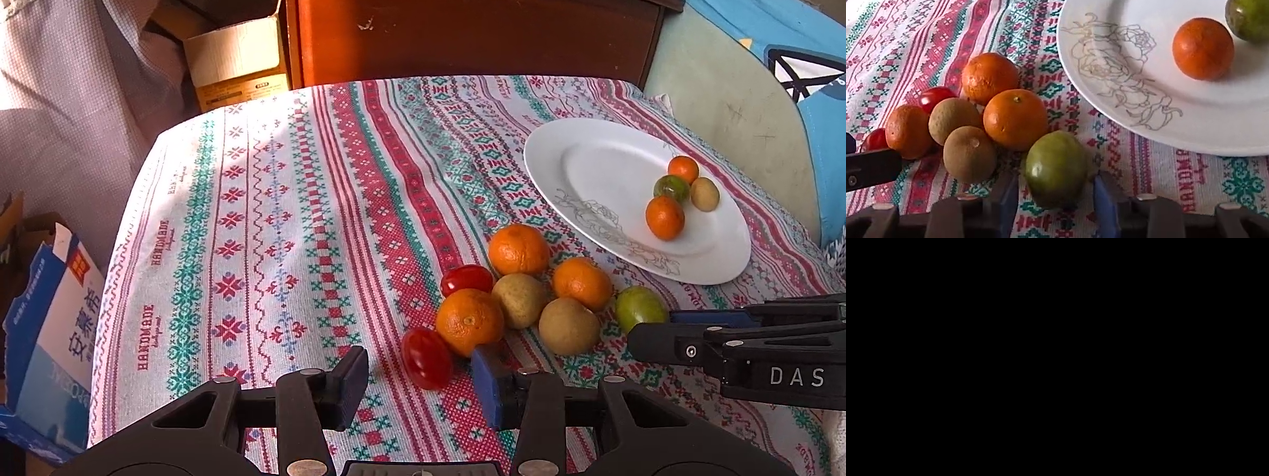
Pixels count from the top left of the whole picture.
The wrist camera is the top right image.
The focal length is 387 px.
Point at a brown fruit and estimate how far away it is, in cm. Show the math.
Location: (970, 154)
Edges: (969, 126), (969, 184)
Apparent span = 184 - 126 = 58 px
Actual span: about 2.8 cm
Distance from the camera = focal length * actual span / apparent span = 387 * 2.8 / 58 = 18.7 cm
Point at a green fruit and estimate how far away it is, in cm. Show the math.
Location: (1056, 173)
Edges: (1037, 205), (1075, 136)
Apparent span = sqrt((1075 - 1037)^2 + (205 - 136)^2) = 79 px
Actual span: about 3.3 cm
Distance from the camera = focal length * actual span / apparent span = 387 * 3.3 / 79 = 16.2 cm
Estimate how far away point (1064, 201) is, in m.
0.156
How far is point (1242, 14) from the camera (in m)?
0.177
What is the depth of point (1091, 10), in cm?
23.6
